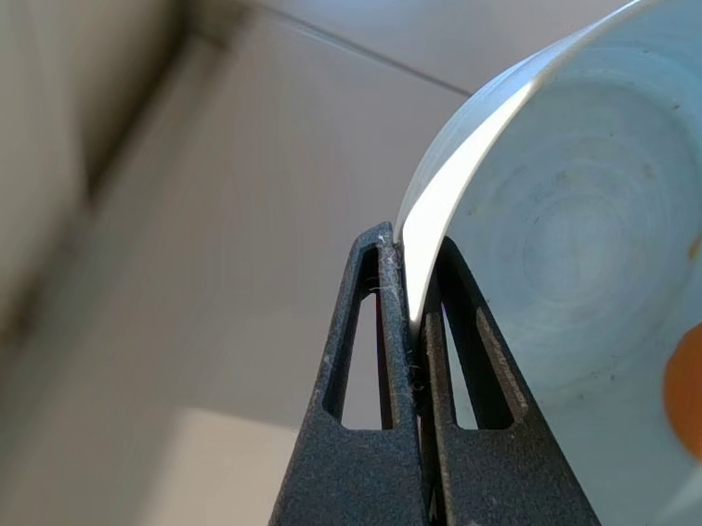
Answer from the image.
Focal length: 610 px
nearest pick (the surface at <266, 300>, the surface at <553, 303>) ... the surface at <553, 303>
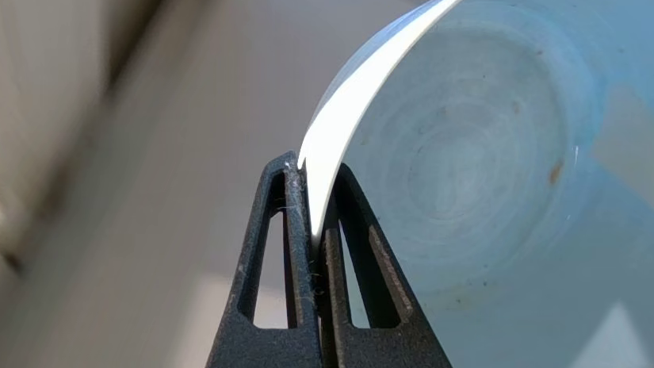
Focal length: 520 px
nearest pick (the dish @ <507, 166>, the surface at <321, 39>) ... the dish @ <507, 166>
